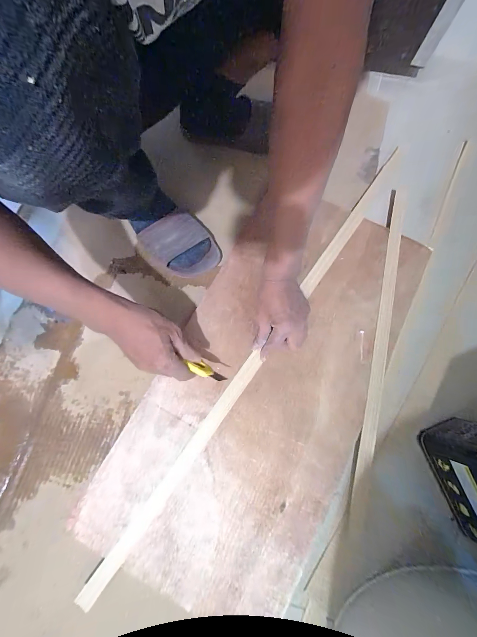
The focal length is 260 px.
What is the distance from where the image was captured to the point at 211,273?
49.3 centimetres

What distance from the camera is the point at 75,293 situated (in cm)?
29.4

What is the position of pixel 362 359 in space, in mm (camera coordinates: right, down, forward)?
(212, 70, 453)

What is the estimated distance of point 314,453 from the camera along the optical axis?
1.347 feet

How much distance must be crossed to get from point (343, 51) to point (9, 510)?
0.700 metres

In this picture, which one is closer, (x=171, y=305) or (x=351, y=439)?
(x=351, y=439)

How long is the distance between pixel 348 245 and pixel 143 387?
1.497 feet

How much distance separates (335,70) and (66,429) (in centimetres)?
57.6

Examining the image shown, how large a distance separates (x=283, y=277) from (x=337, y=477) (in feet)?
1.035

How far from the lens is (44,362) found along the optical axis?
454 mm

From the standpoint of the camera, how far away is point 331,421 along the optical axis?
0.422m

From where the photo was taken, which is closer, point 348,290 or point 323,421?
point 323,421

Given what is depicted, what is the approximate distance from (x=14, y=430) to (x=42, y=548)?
0.177 meters

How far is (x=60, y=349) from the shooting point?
46.0 cm

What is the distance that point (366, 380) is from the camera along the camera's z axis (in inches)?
17.40

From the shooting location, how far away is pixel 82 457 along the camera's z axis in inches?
16.52

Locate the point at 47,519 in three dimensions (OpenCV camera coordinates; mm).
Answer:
(-280, 294, 389)

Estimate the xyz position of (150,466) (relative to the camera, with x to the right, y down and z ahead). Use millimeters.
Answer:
(-133, 223, 399)

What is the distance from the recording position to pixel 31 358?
0.454 meters

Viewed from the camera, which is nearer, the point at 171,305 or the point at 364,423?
the point at 364,423

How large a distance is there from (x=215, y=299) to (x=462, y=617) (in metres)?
0.559
